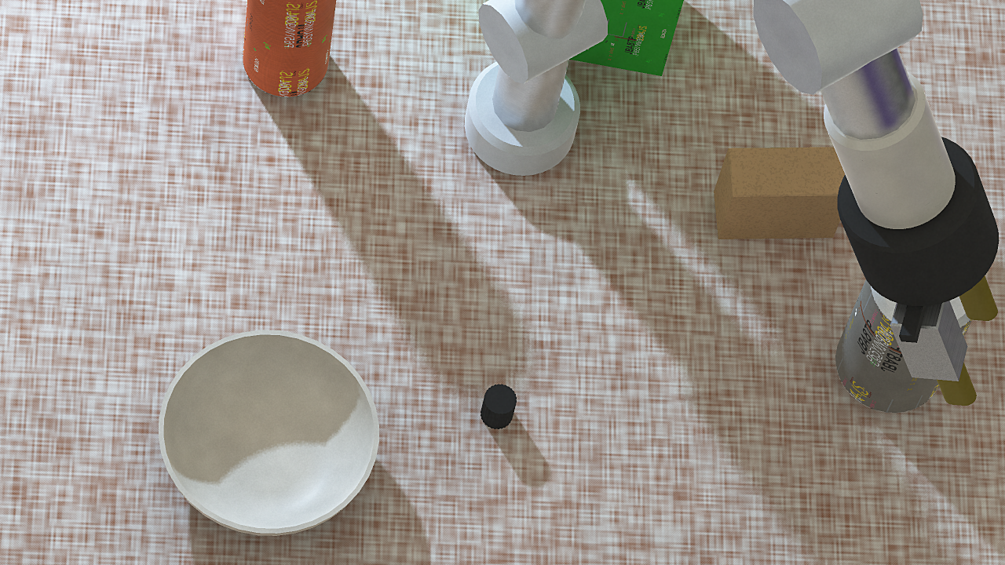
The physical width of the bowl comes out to 0.13 meters.
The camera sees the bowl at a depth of 2.29 meters.
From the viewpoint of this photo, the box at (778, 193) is 2.33 meters away.
